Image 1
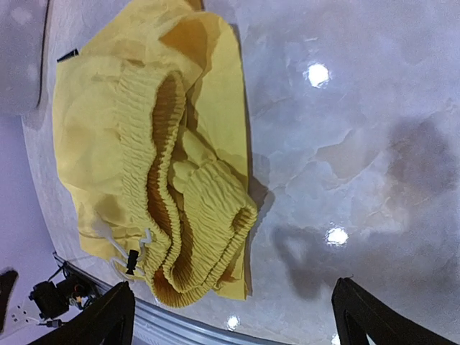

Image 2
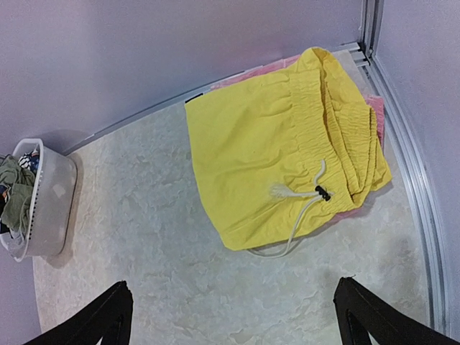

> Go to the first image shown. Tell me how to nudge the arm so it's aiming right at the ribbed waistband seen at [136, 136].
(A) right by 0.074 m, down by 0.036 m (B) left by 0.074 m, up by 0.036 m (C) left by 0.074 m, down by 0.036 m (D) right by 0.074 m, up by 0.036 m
B
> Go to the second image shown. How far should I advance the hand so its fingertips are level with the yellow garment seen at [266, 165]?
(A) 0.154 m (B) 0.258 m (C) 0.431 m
B
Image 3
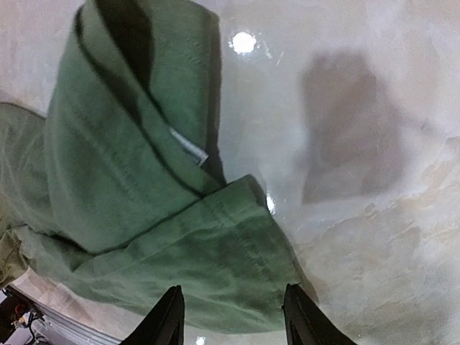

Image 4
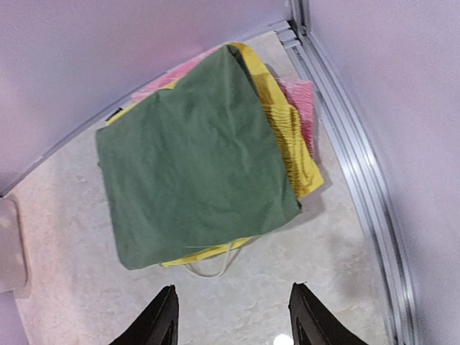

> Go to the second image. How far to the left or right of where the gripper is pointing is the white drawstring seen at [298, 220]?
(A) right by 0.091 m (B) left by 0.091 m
A
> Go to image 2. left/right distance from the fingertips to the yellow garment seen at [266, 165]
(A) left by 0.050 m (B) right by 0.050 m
B
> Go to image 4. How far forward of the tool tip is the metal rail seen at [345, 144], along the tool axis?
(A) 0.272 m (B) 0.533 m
A
